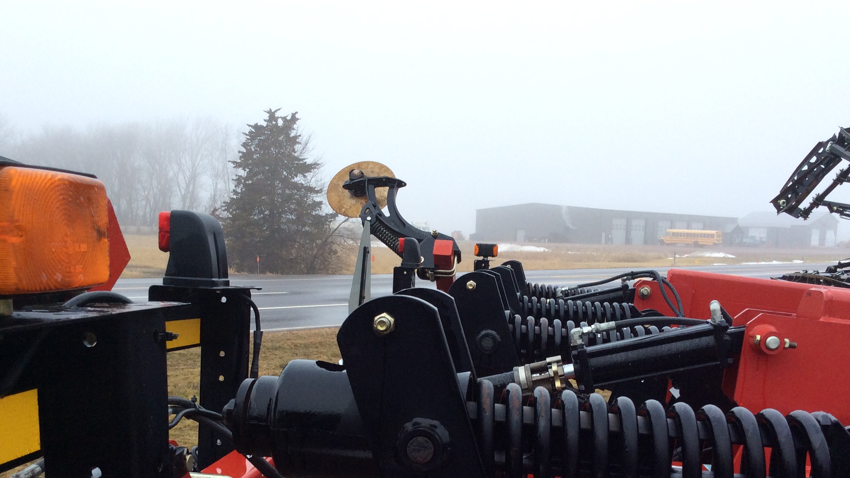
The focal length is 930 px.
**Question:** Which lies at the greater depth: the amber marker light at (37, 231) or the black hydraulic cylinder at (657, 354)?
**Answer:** The black hydraulic cylinder

